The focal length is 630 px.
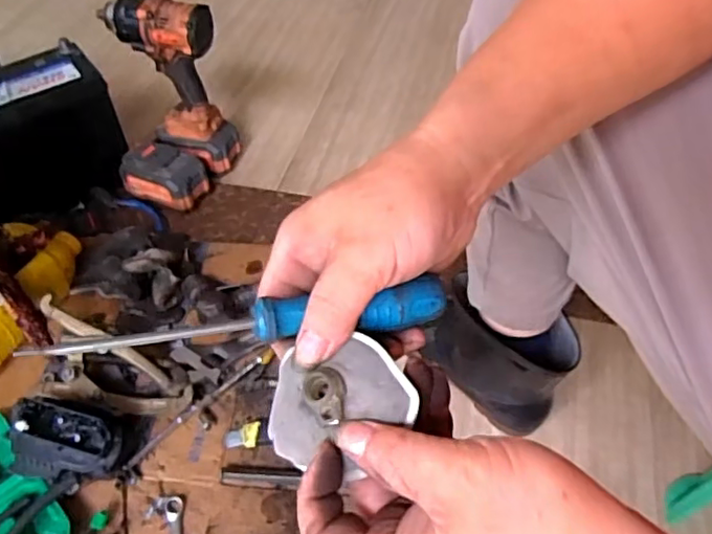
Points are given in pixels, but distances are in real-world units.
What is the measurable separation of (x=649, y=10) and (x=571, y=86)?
5.4 centimetres

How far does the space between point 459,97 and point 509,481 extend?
171 mm

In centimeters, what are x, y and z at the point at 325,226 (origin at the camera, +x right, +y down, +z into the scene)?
(-1.4, -1.8, 28.4)

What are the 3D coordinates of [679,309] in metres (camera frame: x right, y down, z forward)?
(0.185, 0.024, 0.368)

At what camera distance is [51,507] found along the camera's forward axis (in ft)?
2.17

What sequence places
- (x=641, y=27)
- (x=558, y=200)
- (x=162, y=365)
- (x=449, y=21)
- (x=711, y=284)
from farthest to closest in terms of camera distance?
(x=449, y=21) > (x=162, y=365) > (x=558, y=200) > (x=711, y=284) > (x=641, y=27)

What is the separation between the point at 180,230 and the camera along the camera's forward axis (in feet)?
3.23

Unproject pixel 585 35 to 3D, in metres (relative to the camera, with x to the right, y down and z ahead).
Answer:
(0.112, -0.113, 0.311)

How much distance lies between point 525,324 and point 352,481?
0.39 meters

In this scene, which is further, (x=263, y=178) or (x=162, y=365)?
(x=263, y=178)

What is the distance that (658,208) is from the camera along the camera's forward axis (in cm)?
37.3

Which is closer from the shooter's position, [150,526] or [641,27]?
[641,27]

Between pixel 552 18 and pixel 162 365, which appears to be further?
pixel 162 365

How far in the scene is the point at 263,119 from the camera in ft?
3.80

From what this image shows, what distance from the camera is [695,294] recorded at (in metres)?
0.36

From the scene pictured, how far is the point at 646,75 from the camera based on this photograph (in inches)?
13.08

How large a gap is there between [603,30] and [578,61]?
2.0cm

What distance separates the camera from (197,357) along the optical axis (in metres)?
0.78

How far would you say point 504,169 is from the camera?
0.31 m

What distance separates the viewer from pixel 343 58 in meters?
1.30

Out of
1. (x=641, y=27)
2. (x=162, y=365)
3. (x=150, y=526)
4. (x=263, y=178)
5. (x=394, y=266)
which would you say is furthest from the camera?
(x=263, y=178)

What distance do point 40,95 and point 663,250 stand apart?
84.4 centimetres

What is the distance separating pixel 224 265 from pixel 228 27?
73.0 centimetres
